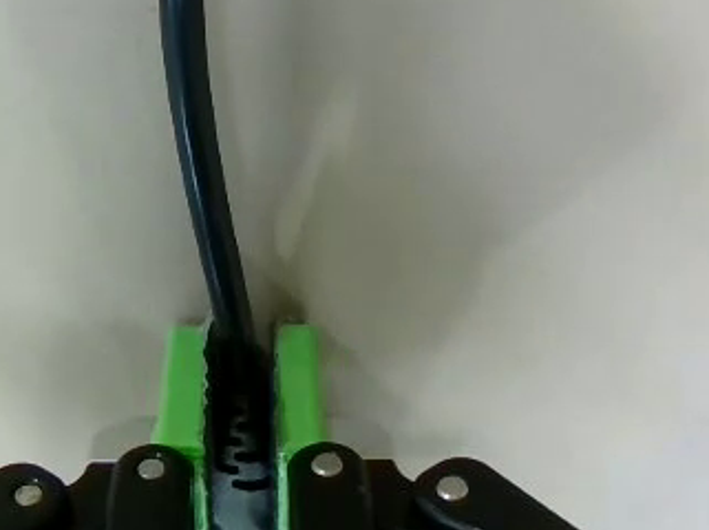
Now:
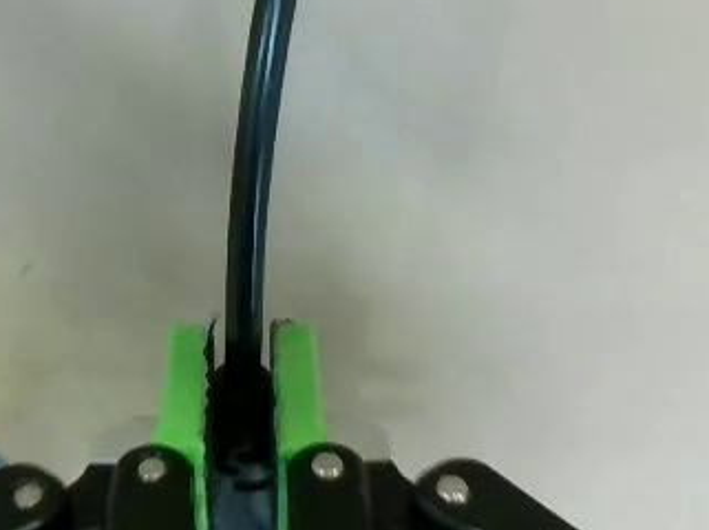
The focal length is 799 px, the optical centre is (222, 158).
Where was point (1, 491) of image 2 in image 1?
on the gripper
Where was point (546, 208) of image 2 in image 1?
out of view
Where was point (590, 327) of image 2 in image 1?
out of view
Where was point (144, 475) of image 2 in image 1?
on the gripper
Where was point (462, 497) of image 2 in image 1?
on the gripper
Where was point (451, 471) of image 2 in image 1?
on the gripper
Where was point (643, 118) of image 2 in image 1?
out of view
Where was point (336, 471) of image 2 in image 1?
on the gripper
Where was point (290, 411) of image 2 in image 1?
on the gripper
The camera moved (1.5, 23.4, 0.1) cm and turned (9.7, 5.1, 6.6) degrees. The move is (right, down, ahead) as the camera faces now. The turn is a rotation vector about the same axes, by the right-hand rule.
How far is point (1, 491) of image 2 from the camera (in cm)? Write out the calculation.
Match in image 1: it moves with the camera, so can't triangulate
Estimated depth ~ 10.0 cm
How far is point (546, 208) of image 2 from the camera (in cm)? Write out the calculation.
Match in image 1: out of view, so can't triangulate
Estimated depth ~ 18.1 cm
